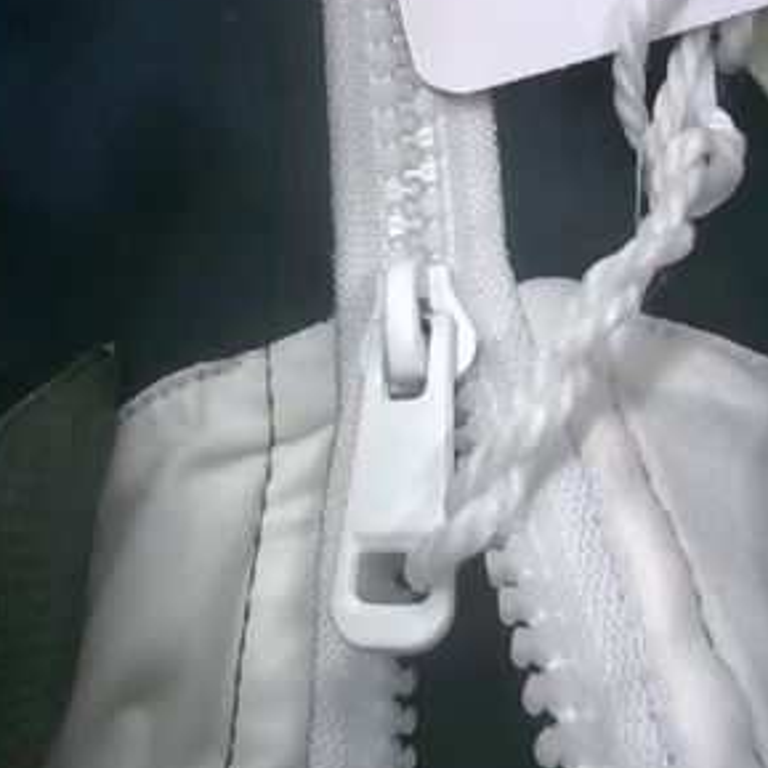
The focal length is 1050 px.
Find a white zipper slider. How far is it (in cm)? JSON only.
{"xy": [421, 338], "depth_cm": 9.1}
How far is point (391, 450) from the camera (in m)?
0.09
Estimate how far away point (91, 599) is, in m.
0.09
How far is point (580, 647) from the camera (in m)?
0.08
